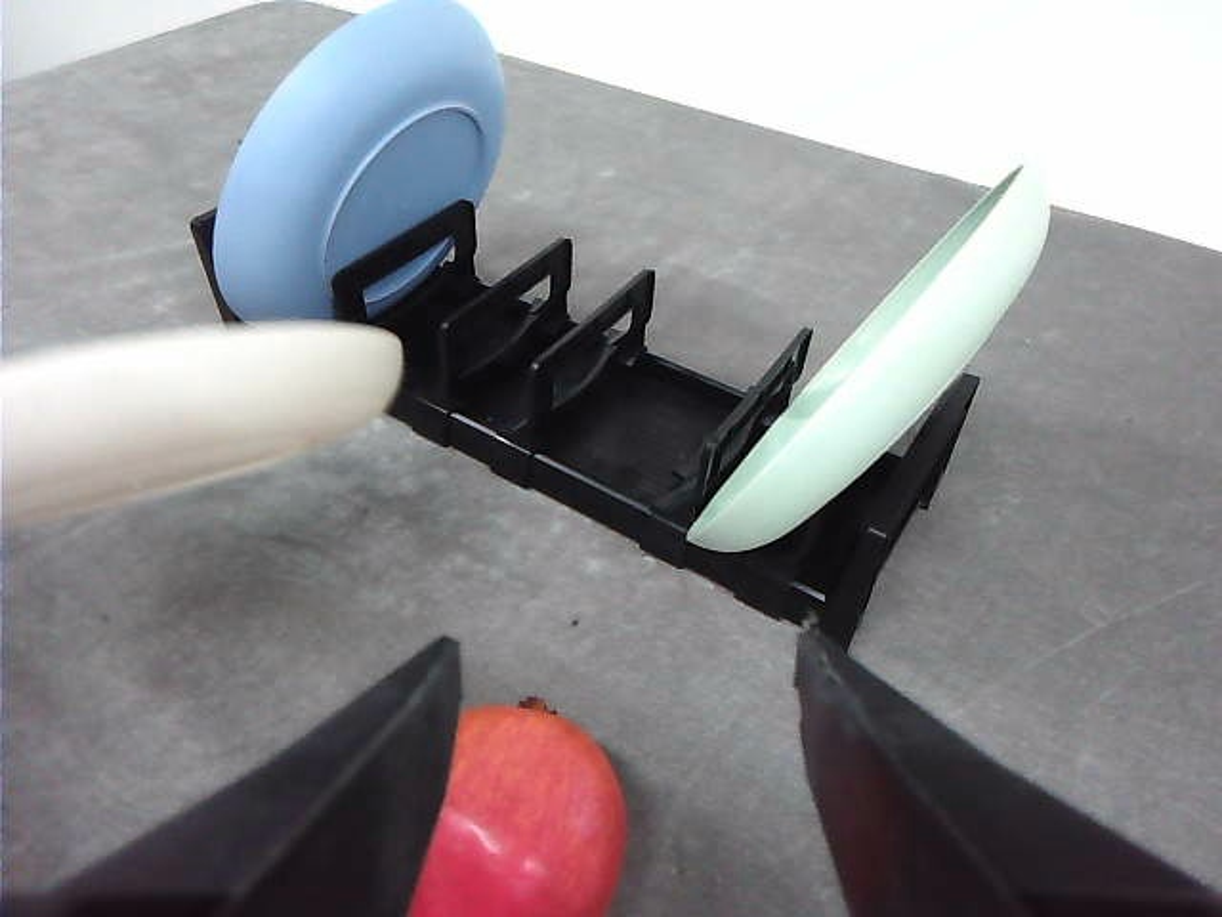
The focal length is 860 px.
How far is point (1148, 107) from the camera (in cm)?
60.1
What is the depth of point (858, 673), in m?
0.11
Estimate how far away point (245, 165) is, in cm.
37.8
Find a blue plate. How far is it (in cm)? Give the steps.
Position in the image: (379, 132)
Edges: (216, 266), (491, 48)
Size in pixels = √((491 − 216)² + (266 − 48)²) = 351 px
True size ≈ 17.0 cm
Depth = focal length × true size ÷ size in pixels = 860 × 17.0 ÷ 351 = 41.7 cm
